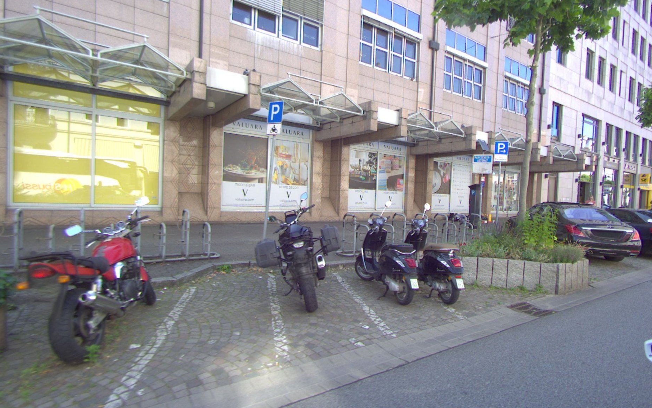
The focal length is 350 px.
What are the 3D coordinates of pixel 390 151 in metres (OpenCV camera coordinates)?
(3.06, -2.39, 16.32)

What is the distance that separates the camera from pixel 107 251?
3613 mm

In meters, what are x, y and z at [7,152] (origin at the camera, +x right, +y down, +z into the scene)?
(-8.10, -1.26, 8.79)

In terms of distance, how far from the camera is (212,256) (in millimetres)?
6752

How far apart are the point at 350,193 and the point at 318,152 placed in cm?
244

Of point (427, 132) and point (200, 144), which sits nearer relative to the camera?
point (200, 144)

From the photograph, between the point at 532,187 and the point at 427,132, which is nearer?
the point at 427,132

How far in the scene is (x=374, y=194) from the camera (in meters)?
15.9

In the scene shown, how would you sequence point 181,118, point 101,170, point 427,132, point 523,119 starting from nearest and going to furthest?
point 523,119 < point 101,170 < point 181,118 < point 427,132

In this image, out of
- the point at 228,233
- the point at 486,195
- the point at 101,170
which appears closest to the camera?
the point at 228,233

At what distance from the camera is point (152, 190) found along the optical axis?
11251mm

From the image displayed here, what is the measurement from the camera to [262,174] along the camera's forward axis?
41.9 feet

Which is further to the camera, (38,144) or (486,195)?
(486,195)

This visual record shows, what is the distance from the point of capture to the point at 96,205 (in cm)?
990

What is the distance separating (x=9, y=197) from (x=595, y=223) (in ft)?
49.5

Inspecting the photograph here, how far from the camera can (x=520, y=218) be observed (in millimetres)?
6986

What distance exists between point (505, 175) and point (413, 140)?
10.5 meters

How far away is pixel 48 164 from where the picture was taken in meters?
9.70

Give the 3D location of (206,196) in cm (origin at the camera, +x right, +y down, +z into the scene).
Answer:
(-395, -23, 1144)

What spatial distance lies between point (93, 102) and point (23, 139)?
1.97m

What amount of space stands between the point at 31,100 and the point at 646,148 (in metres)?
51.9

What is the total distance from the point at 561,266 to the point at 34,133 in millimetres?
13038

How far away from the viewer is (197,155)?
39.1 ft
